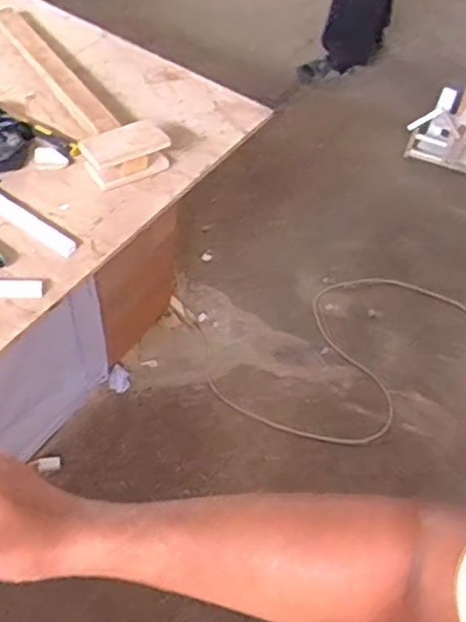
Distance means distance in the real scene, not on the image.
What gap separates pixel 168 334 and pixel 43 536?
1.641 m

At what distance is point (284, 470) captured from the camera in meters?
1.983

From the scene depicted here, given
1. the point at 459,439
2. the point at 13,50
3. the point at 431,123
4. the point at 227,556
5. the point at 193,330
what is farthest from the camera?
the point at 431,123

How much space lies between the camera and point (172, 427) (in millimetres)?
1952

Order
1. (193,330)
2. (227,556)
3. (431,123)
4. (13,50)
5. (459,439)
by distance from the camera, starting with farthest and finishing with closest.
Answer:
1. (431,123)
2. (193,330)
3. (459,439)
4. (13,50)
5. (227,556)

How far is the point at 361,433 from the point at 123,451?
2.426 feet

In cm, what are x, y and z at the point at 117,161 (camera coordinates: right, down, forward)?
(-22.9, -29.4, 124.8)

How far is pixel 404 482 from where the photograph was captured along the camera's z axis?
1851 millimetres

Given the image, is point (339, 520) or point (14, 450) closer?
point (339, 520)

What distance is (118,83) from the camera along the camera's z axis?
1525 millimetres

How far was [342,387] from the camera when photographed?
2060 mm

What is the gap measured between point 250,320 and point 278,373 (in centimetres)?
20.1

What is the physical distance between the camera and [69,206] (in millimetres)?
1243

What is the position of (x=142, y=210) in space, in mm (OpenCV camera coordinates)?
(-178, -197, 1242)

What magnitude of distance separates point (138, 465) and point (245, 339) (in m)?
0.541

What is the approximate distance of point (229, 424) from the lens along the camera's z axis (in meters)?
1.949

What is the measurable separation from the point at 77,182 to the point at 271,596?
103.6cm

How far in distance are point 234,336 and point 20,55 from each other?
105.3 centimetres

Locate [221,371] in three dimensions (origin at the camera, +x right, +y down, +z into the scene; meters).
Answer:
(-0.040, 0.200, 2.077)

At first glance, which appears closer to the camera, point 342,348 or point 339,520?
point 339,520

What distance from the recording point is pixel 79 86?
55.34 inches

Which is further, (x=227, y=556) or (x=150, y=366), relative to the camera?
(x=150, y=366)

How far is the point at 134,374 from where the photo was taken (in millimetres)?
1897
